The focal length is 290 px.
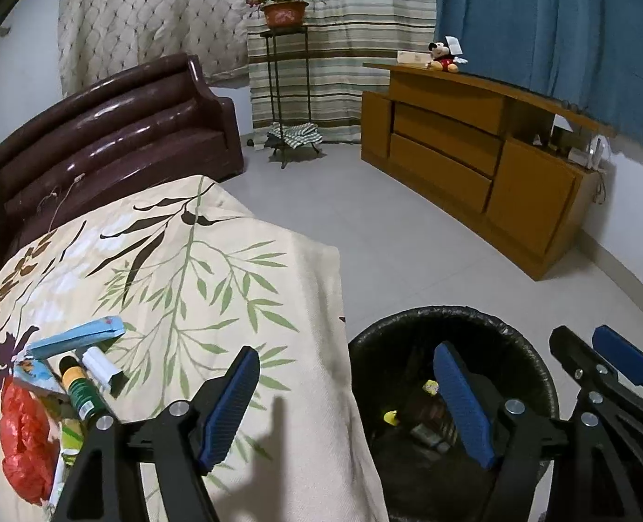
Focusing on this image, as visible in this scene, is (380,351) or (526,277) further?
(526,277)

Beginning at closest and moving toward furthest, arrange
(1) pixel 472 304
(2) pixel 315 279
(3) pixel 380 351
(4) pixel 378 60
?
(2) pixel 315 279, (3) pixel 380 351, (1) pixel 472 304, (4) pixel 378 60

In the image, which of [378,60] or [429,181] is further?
[378,60]

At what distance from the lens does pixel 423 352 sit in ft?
1.059

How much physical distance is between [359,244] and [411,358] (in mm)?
876

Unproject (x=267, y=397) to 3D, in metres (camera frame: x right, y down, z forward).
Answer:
(-0.029, 0.070, 0.135)

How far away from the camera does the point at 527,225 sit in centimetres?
89.0

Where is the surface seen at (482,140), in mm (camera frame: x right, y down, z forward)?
(629, -497, 941)

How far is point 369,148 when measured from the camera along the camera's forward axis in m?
1.699

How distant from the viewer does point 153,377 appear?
0.146 m

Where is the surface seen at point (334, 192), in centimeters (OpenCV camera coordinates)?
(6.7, -37.4, 152.6)

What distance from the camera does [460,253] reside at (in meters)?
1.093

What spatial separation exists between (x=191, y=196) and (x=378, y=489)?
393 mm

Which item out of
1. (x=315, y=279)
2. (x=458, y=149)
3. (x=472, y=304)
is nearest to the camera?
(x=315, y=279)

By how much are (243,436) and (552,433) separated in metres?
0.131

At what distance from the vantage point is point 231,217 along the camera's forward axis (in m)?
0.300

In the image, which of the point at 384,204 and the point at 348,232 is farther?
the point at 384,204

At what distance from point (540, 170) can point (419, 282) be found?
0.623m

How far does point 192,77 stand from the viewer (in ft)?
5.428

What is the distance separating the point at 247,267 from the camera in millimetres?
213

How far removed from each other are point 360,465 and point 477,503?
15.5cm

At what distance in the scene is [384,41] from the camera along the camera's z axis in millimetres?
1496

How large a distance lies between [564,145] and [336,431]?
4.315 feet
